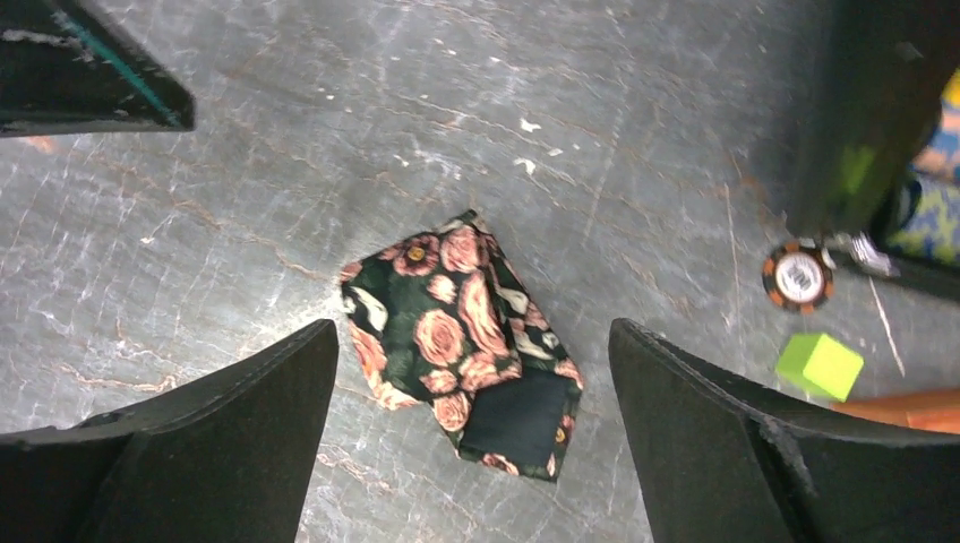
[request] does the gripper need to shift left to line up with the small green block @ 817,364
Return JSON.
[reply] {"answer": false}
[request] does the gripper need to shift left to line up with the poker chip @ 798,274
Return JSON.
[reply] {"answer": false}
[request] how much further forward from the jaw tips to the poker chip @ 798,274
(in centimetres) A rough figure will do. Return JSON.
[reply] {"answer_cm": 9}
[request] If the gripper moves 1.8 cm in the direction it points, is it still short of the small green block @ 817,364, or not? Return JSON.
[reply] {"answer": true}
